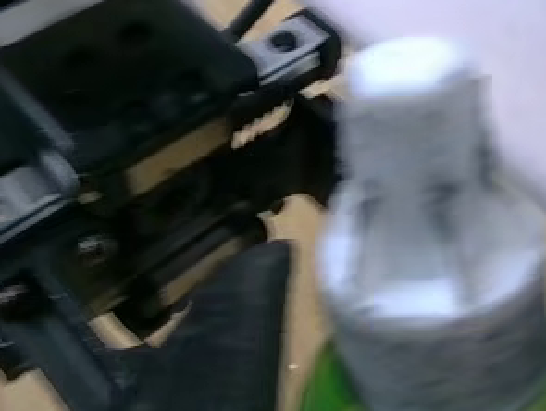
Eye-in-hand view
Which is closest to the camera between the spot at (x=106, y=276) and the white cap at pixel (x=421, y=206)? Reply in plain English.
The white cap at pixel (x=421, y=206).
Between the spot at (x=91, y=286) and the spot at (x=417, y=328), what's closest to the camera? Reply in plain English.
Pretty sure it's the spot at (x=417, y=328).
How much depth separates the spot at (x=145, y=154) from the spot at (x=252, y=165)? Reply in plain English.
by 29 mm
